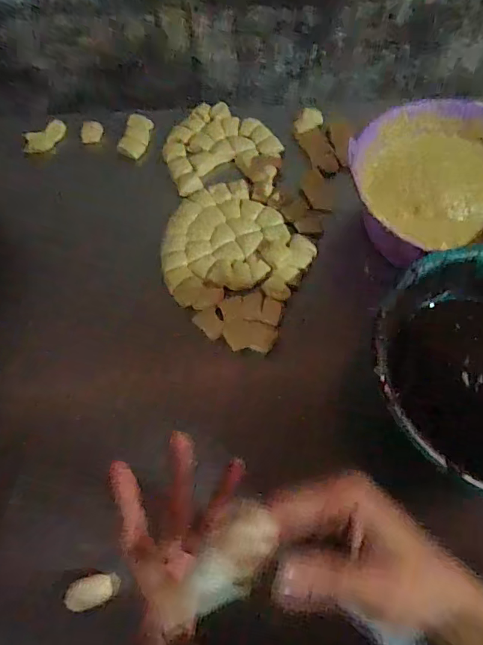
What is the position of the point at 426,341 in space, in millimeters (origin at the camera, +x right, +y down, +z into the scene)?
(246, 26, 588)

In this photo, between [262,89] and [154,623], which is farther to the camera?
[262,89]

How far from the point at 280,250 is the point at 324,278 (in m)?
0.077

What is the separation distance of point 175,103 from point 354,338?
2.437 ft

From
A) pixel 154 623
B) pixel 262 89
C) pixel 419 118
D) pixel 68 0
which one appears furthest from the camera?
pixel 262 89

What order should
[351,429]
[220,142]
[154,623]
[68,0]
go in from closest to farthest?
[154,623], [351,429], [220,142], [68,0]

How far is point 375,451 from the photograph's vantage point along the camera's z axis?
0.598 meters

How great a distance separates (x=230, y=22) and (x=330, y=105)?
299 mm

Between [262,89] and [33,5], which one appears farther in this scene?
[262,89]

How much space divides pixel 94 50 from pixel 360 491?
3.419 feet

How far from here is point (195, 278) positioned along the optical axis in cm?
65.1

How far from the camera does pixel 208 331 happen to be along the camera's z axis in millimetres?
627

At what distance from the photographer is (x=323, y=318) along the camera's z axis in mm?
645

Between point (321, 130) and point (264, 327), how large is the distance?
1.278ft

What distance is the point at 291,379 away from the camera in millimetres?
623

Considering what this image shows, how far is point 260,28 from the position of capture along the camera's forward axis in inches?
38.74

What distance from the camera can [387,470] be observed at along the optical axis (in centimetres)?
58.8

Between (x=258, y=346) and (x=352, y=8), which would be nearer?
(x=258, y=346)

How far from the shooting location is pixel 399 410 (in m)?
0.464

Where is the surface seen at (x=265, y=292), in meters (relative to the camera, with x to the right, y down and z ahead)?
(0.036, -0.043, 0.647)

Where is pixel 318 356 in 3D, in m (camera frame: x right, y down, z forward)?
(0.110, 0.048, 0.631)

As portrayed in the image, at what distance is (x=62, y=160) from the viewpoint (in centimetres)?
78.8

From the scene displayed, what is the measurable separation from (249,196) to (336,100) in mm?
566
